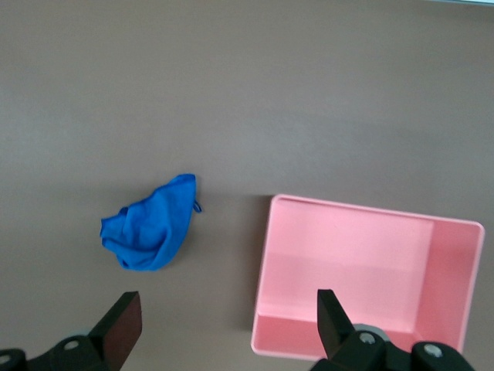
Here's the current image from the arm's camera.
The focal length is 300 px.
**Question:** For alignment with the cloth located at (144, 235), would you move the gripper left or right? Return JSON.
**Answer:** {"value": "left"}

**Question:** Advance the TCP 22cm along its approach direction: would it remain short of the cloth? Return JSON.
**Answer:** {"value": true}

